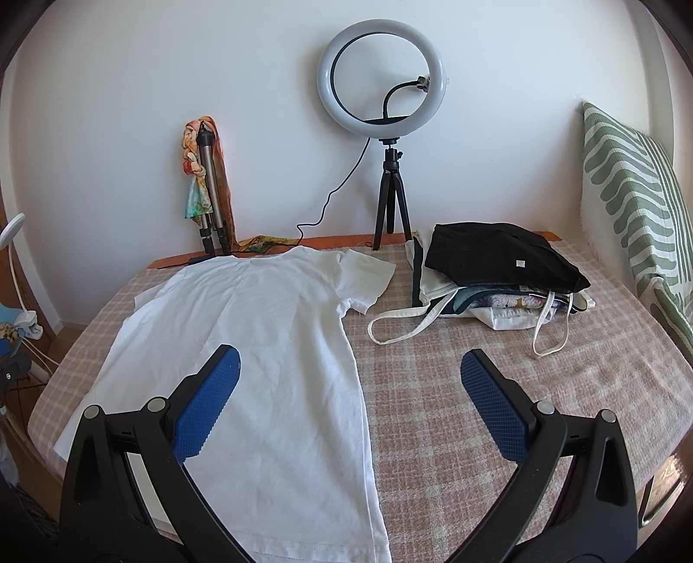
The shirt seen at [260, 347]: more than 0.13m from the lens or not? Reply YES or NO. YES
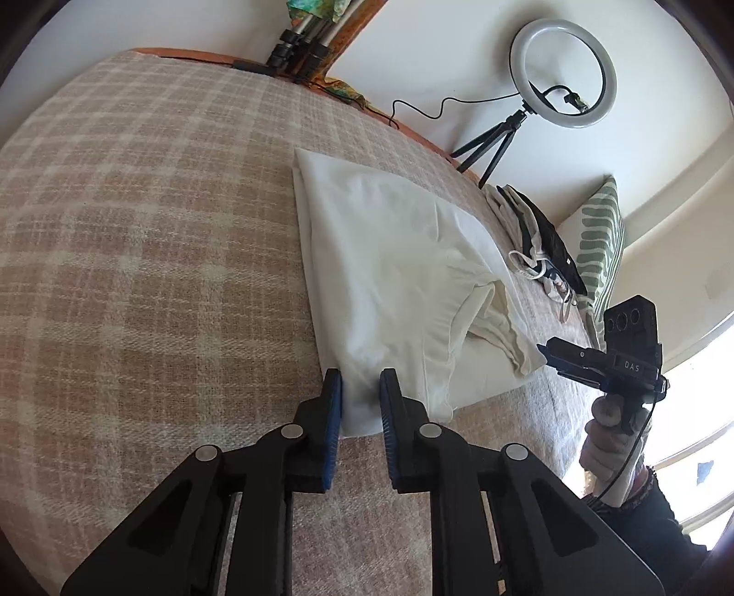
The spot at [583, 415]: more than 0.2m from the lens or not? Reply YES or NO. YES
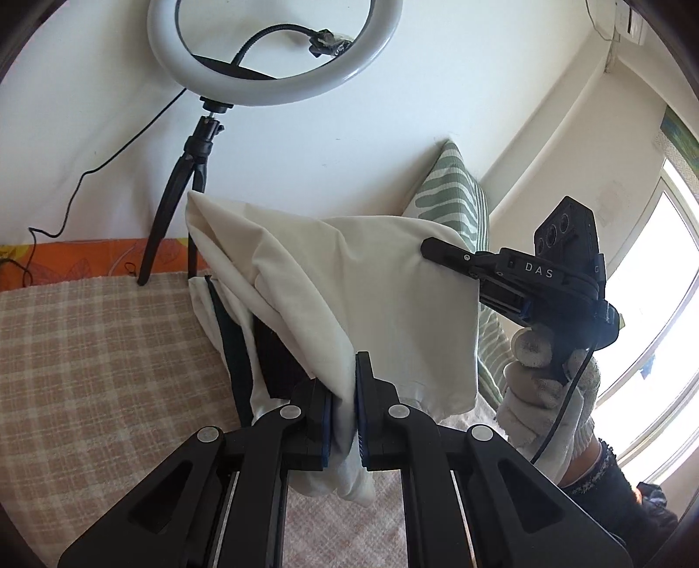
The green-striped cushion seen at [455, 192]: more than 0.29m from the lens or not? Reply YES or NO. YES
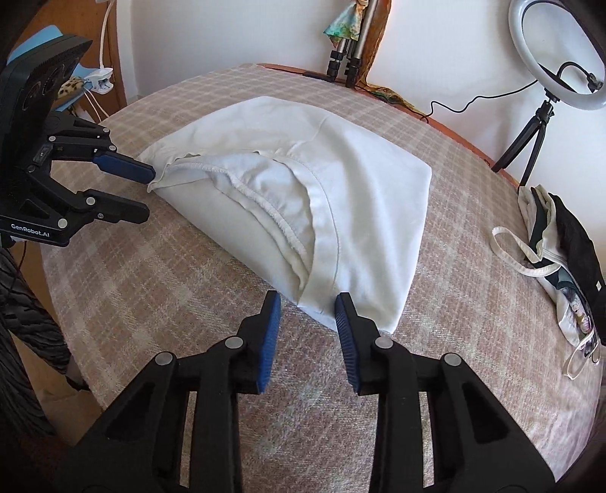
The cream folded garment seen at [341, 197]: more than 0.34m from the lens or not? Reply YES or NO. NO
